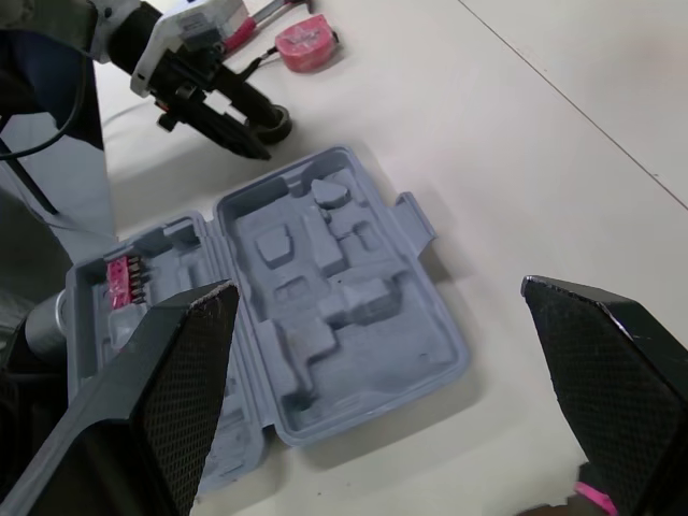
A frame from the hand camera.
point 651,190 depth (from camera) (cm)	30
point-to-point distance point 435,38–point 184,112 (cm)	26
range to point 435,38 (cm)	42
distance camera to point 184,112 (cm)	33
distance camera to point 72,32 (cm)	30
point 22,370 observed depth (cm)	37
